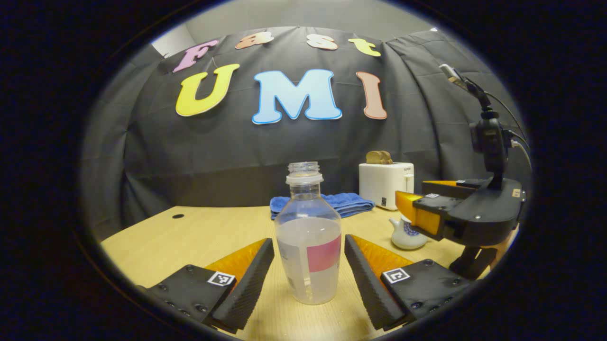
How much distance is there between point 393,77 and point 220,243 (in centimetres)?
113.4

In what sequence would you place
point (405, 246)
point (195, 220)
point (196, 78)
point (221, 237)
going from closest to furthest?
point (405, 246) < point (221, 237) < point (195, 220) < point (196, 78)

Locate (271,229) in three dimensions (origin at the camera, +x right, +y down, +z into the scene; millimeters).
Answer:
(-86, 171, 379)

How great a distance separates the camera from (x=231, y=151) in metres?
0.57

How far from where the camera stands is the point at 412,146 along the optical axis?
0.62m

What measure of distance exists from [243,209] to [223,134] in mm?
366

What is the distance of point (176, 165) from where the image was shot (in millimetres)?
552

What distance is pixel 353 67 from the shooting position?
566 millimetres

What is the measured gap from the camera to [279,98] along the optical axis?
21.96 inches

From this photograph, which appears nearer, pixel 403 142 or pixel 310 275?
pixel 310 275

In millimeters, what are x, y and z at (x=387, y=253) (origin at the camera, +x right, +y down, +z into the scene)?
(67, 72, 91)

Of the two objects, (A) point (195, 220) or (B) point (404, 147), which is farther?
(B) point (404, 147)

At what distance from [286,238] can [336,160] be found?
53.4 cm

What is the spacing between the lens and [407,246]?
0.20 metres

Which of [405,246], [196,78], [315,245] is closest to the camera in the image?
[315,245]

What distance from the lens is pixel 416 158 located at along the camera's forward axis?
24.77 inches

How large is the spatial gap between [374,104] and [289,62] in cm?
47.2

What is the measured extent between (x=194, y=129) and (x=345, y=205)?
73.7cm

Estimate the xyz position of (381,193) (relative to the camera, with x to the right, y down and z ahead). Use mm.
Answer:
(261, 73, 450)

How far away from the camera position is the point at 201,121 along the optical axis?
539 millimetres

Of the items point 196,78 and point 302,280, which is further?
point 196,78

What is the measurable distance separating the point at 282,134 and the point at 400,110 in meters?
0.62

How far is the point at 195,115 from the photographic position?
530 millimetres
